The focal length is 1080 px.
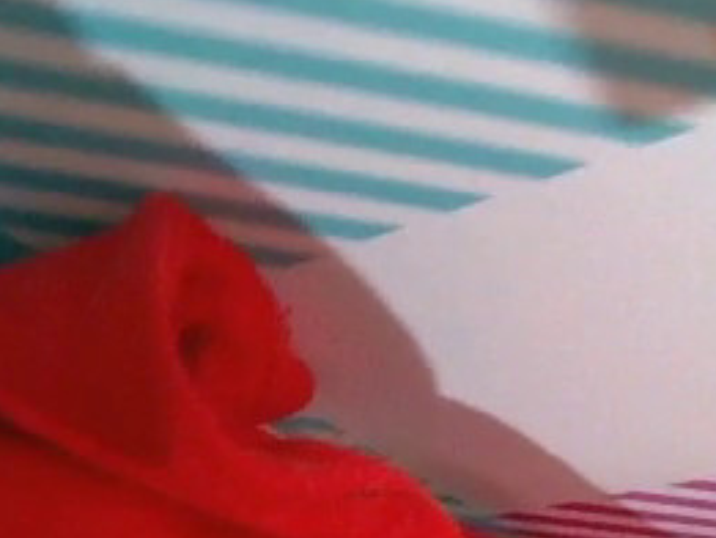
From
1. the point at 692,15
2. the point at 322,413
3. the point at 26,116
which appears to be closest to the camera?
the point at 692,15

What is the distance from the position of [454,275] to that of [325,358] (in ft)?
0.099

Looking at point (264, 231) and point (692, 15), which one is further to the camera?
point (264, 231)

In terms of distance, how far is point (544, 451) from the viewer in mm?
176

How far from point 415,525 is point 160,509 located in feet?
0.105

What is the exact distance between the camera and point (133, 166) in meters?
0.121

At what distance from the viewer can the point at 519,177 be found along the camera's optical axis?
11.5cm

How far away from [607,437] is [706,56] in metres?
0.087

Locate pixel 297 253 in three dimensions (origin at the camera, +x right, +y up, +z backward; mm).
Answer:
(-7, 2, -133)

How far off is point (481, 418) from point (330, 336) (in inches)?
1.28

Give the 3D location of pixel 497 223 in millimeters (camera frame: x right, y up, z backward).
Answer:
(16, 5, -123)

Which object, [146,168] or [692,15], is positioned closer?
[692,15]

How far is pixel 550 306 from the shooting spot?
137mm

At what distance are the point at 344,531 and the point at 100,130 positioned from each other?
52 mm

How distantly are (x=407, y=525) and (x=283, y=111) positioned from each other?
0.173ft

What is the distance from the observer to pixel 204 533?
120 millimetres

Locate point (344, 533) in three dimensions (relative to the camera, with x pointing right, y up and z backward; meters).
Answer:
(-0.001, -0.031, -0.125)

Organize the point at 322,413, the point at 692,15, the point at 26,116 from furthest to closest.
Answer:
the point at 322,413
the point at 26,116
the point at 692,15

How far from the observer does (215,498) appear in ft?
0.375

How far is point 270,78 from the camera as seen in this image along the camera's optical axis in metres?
0.107

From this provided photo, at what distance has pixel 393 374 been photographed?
15.7cm

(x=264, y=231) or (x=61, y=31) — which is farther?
(x=264, y=231)

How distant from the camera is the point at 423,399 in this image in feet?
0.536
